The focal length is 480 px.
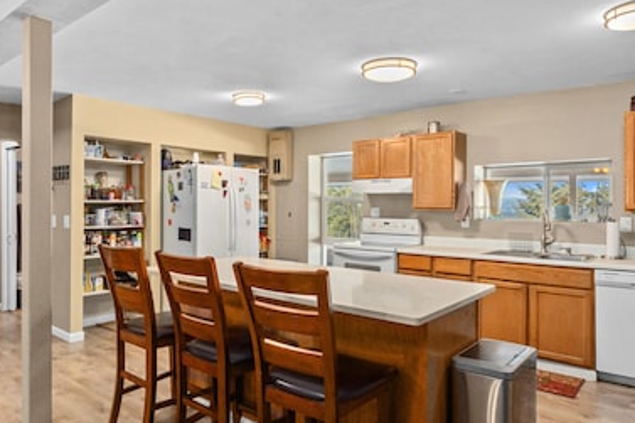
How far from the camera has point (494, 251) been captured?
4.79 meters

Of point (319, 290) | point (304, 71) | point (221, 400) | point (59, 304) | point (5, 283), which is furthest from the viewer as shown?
point (5, 283)

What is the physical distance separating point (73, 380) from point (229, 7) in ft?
9.62

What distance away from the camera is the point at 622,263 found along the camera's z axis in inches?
149

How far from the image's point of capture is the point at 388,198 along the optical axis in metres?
5.71

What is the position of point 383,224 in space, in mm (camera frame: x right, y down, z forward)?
(752, 157, 5594)

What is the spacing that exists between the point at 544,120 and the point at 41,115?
13.9ft

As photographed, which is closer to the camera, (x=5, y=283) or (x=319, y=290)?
(x=319, y=290)

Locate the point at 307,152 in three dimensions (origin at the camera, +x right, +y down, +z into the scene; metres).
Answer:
(-0.15, -0.79, 6.44)

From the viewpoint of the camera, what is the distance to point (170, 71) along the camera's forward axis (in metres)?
3.88

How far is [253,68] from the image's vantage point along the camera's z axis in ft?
12.5

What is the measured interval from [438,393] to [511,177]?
337 cm

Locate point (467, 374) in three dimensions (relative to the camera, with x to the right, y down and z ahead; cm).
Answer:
(66, 72, 215)

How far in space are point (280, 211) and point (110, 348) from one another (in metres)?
3.01

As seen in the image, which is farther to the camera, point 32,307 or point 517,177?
point 517,177

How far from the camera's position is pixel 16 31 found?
2479 mm

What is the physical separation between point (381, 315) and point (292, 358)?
39cm

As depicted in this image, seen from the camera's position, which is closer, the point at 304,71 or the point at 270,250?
the point at 304,71

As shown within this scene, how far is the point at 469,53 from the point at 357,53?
80 cm

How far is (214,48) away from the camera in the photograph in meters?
3.34

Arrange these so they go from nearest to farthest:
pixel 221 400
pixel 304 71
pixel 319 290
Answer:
pixel 319 290
pixel 221 400
pixel 304 71

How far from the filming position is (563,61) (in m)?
3.68

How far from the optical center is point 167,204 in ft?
17.4
